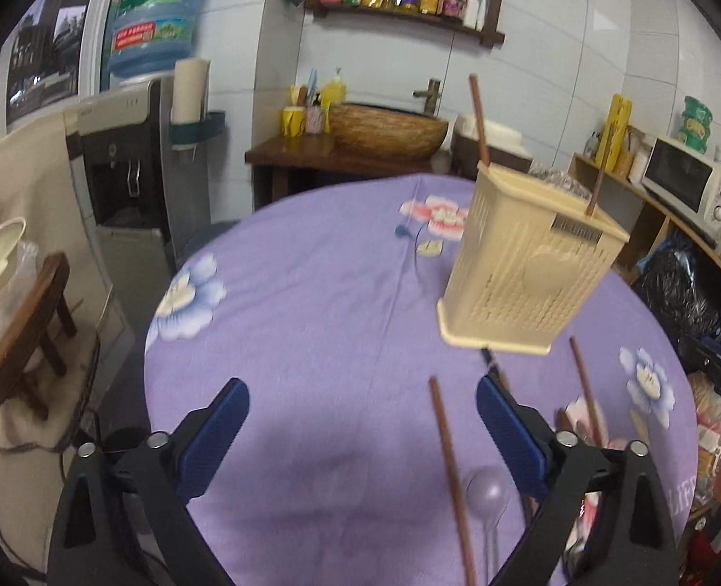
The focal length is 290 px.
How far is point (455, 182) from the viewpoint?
23.44 inches

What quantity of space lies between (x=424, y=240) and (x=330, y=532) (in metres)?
0.363

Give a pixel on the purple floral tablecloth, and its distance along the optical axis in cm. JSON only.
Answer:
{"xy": [314, 286], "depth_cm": 30.0}

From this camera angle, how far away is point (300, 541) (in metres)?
0.124

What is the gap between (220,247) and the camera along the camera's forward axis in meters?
0.321

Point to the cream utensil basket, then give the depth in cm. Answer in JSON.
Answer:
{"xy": [520, 272], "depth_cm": 20.6}

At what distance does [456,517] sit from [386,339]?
16.2cm

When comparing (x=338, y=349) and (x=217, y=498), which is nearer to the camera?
(x=217, y=498)

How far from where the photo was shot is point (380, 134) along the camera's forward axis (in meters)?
0.710

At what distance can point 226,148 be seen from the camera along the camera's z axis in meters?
0.767

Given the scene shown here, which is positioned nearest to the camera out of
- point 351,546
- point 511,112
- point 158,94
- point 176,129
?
point 351,546

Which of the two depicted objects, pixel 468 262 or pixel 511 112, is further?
pixel 511 112

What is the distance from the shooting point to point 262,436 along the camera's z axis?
0.577 feet

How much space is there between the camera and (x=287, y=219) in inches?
15.66

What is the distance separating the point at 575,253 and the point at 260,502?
0.945 feet

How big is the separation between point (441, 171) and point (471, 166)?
88 mm

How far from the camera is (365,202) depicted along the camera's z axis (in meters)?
0.477

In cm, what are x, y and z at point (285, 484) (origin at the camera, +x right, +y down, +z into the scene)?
(-4.8, 12.0, 15.2)

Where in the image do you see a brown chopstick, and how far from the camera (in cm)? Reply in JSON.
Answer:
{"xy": [451, 478], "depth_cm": 16.6}

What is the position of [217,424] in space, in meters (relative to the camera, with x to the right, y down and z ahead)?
(-0.046, 0.042, 0.079)

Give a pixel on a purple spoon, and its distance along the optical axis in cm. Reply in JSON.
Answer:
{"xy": [487, 492], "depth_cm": 15.6}
